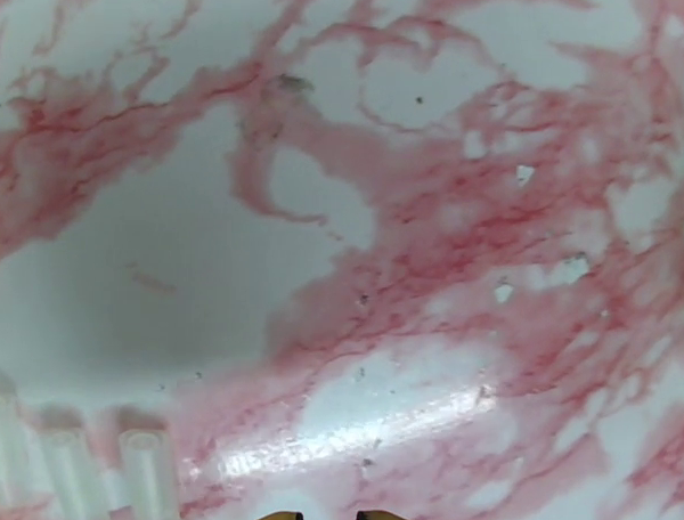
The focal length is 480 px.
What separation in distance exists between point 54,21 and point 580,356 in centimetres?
20.3

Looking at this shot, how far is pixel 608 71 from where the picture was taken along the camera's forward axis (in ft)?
0.464

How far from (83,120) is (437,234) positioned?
4.13 inches

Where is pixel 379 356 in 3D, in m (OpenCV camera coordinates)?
(0.011, 0.028, 0.139)

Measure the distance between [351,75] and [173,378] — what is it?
9.8cm

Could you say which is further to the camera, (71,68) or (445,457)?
(445,457)

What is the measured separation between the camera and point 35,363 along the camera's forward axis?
0.120 metres

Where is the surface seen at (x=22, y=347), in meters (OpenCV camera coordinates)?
(-0.095, 0.024, 0.119)

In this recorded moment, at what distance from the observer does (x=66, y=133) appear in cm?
11.4

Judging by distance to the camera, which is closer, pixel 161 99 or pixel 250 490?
pixel 161 99

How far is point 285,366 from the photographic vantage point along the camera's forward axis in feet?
0.442

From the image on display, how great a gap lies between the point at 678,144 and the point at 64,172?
0.706 feet

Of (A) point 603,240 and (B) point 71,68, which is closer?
(B) point 71,68

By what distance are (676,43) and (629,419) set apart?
0.159m

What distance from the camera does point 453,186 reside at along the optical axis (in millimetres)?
136

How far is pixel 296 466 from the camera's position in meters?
0.140

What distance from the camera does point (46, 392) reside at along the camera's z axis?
0.399 ft

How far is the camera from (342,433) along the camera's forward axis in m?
0.141

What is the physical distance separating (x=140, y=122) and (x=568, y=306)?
0.143 metres

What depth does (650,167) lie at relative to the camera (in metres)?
0.150

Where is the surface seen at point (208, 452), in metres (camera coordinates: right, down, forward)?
(-0.040, 0.057, 0.134)
